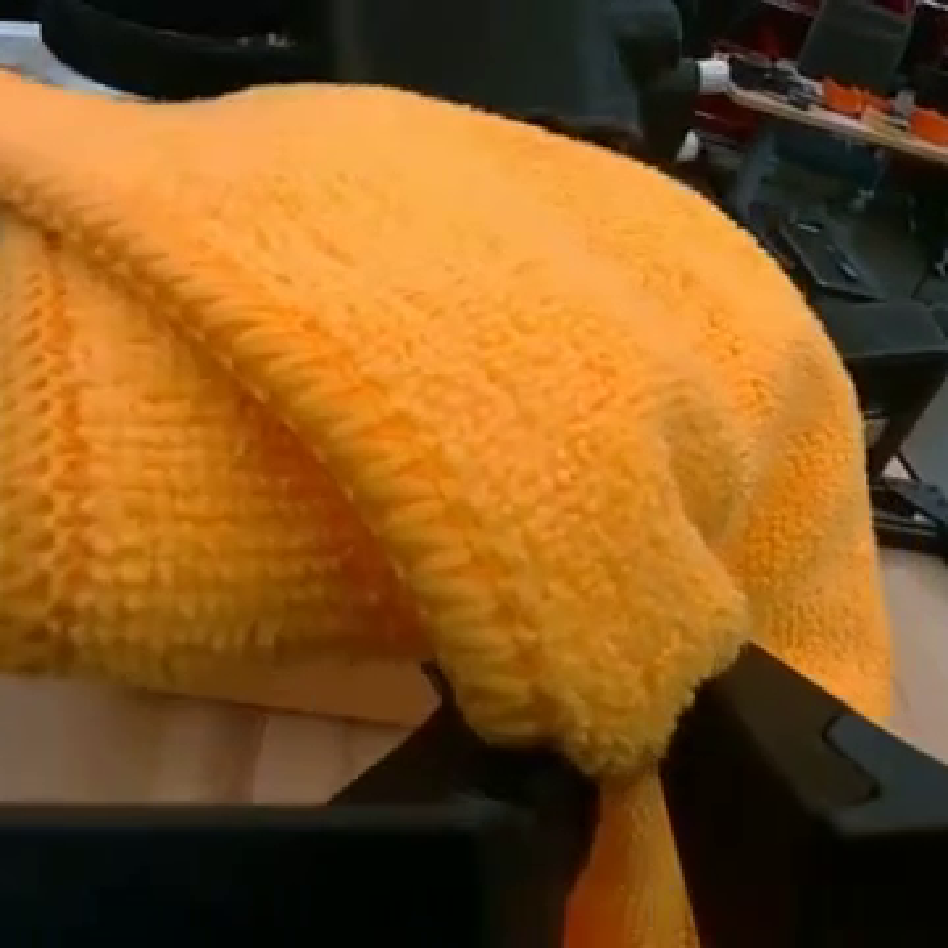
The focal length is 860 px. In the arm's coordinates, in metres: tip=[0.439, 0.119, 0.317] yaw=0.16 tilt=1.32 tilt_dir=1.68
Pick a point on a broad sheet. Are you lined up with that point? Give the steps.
Broad sheet: at (367, 396)
Going straight down, the gripper lands at: (613, 621)
Error right in the image ~ -0.033 m
Error up in the image ~ -0.015 m (as if seen from straight overhead; perspective puts the point's pixel above the landing spot)
Image right, in the arm's axes = (cos(yaw), sin(yaw)) = (cos(0.16), sin(0.16)) = (0.987, 0.159)
Image up, in the arm's axes = (-sin(yaw), cos(yaw)) = (-0.159, 0.987)
Move = error right * image right + error up * image up = -0.033 * (0.987, 0.159) + (-0.015) * (-0.159, 0.987) = (-0.030, -0.020) m
Target = tip + move = (0.439, 0.119) + (-0.030, -0.020) = (0.409, 0.099) m
Length of the move = sqrt((-0.030)**2 + (-0.020)**2) = 0.036 m
Lined up (within 0.02 m)? 0.036 >= 0.02, so no
